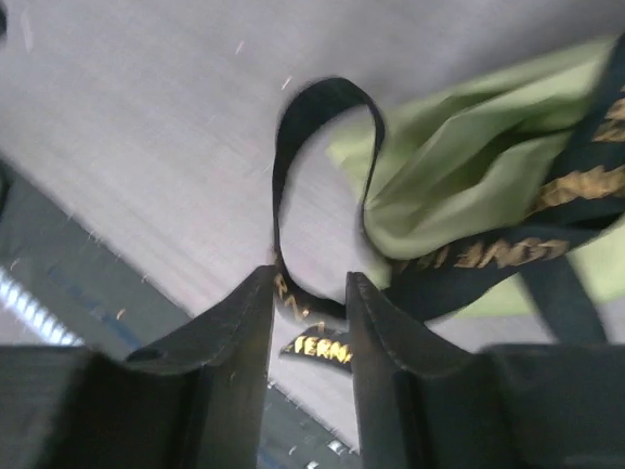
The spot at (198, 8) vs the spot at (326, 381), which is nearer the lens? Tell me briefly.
The spot at (198, 8) is nearer the lens.
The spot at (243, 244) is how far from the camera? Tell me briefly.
That's 10.7 inches.
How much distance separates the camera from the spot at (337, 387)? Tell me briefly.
Looks like 10.9 inches.
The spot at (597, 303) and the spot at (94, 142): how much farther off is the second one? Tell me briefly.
The spot at (94, 142) is farther by 4.5 inches.
